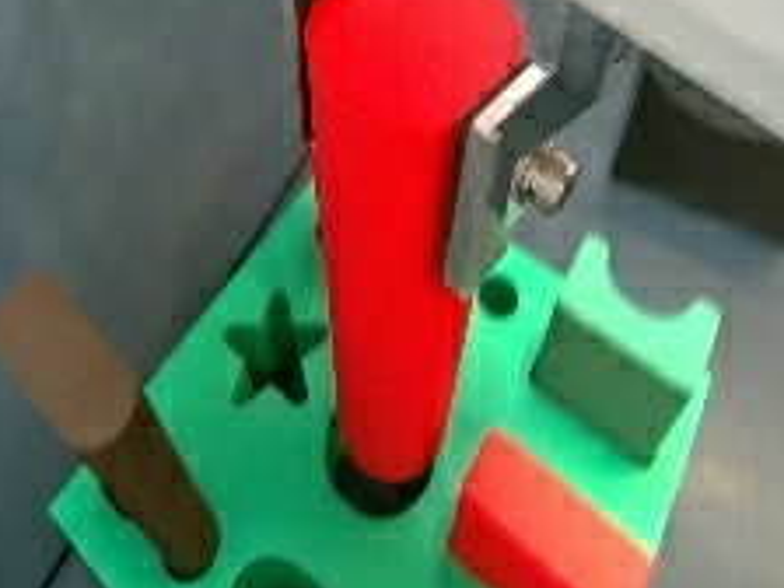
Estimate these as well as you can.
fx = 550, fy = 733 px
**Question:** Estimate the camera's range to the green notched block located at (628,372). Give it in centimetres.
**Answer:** 22.7 centimetres.

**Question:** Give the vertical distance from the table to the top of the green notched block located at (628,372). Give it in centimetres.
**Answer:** 10.1 centimetres.

